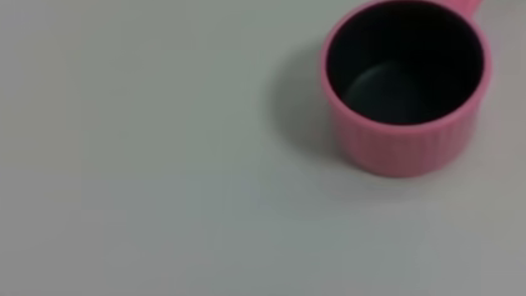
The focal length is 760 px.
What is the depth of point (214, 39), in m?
0.496
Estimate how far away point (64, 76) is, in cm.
48.7
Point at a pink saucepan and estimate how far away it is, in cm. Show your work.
Pixel: (405, 60)
Endpoints: (358, 8), (489, 50)
Span in the image = √((489 − 358)² + (50 − 8)²) = 138 px
Real span ≈ 7.4 cm
Distance from the camera = focal length × real span ÷ span in the image = 760 × 7.4 ÷ 138 = 40.8 cm
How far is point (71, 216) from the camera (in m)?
0.423
